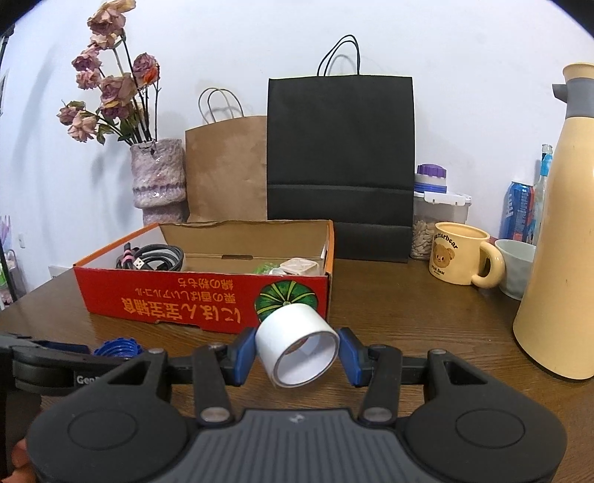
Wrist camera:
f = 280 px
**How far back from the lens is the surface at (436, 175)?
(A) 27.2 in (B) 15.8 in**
(B) 15.8 in

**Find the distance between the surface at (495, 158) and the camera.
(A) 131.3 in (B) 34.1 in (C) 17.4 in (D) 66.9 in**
(C) 17.4 in

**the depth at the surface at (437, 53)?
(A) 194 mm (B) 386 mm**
(B) 386 mm

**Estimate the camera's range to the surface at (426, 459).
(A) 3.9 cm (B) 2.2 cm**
(A) 3.9 cm

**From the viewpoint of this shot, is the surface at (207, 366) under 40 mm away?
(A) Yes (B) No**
(B) No

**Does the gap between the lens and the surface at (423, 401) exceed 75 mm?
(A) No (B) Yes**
(B) Yes

